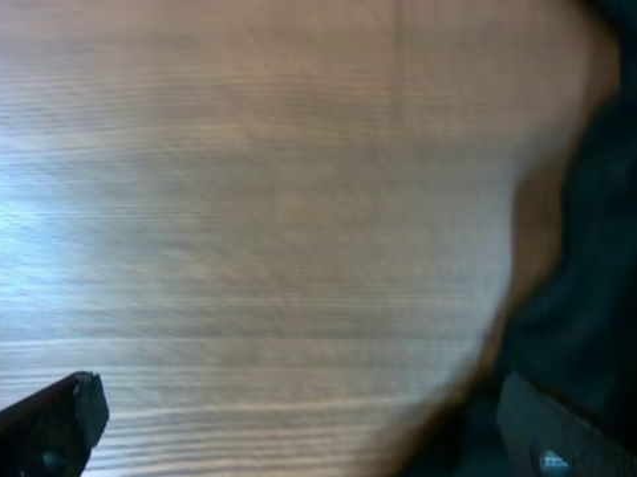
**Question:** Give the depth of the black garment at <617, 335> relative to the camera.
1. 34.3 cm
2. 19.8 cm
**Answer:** 2.

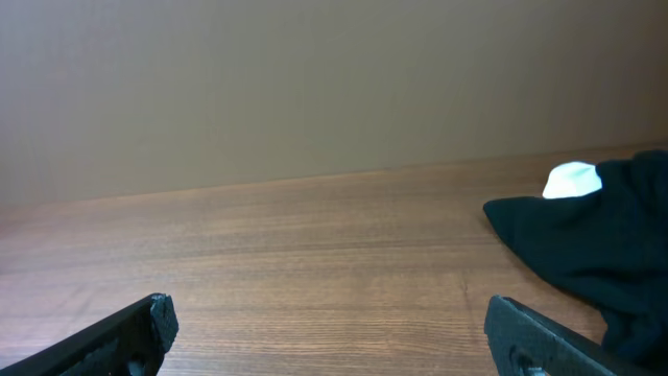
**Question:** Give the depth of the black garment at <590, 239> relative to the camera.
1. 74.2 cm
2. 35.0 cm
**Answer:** 2.

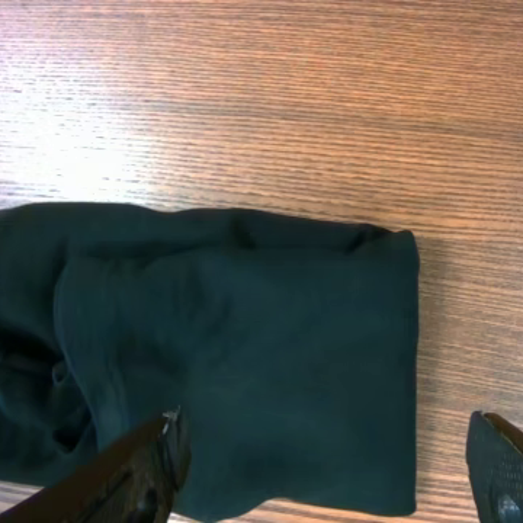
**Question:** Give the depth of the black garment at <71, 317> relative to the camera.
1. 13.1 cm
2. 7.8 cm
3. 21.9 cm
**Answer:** 3.

